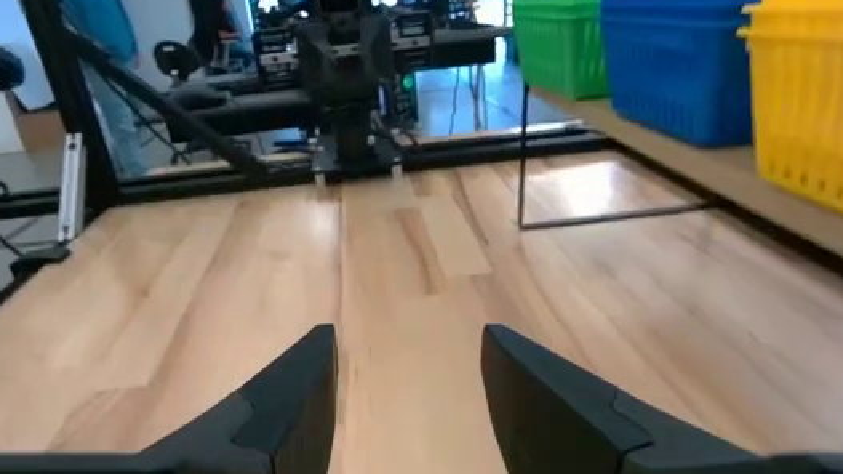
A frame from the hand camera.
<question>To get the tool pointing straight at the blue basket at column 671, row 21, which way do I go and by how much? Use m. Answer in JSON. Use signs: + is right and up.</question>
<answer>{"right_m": 0.137, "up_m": 0.074}</answer>
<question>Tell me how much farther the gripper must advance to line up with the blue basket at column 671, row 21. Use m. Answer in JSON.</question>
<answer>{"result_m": 0.180}</answer>
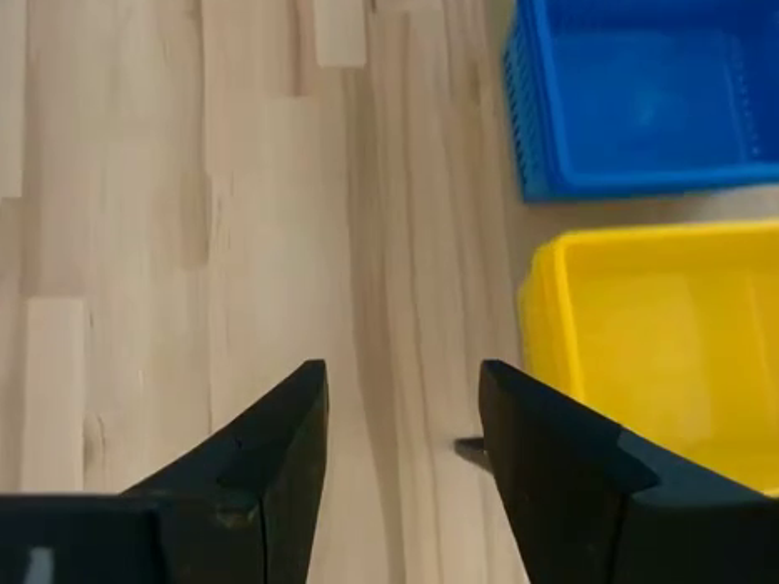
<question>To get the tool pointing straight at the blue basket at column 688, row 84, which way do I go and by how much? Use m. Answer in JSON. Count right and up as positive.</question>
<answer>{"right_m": 0.203, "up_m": 0.056}</answer>
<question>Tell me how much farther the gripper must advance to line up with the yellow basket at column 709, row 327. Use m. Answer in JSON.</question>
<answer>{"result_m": 0.200}</answer>
